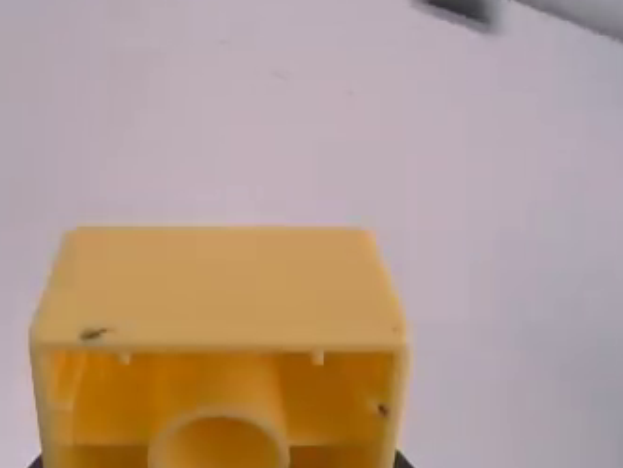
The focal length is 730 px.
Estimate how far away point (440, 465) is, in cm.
37.8
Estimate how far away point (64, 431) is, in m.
0.063
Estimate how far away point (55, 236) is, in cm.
30.6
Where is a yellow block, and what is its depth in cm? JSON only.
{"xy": [225, 283], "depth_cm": 6.5}
